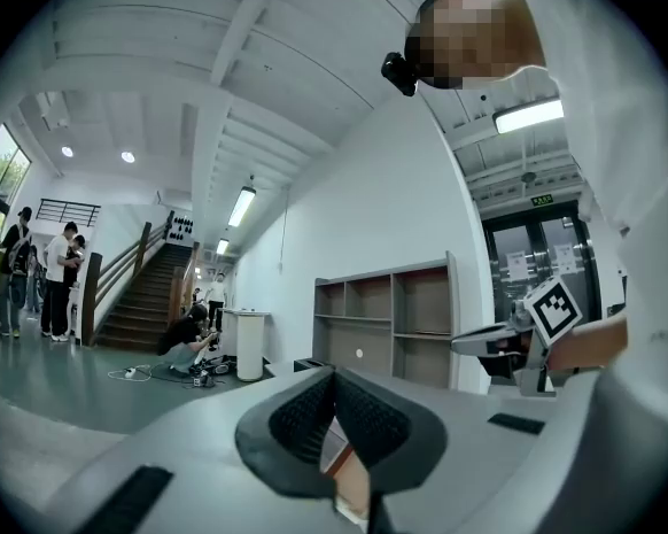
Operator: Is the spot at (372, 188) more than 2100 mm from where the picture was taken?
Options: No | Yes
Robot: No
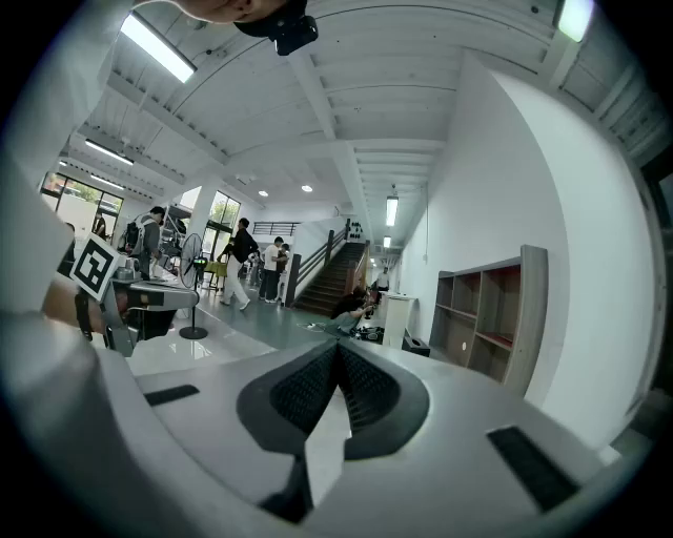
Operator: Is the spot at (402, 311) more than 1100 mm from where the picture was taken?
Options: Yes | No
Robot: Yes
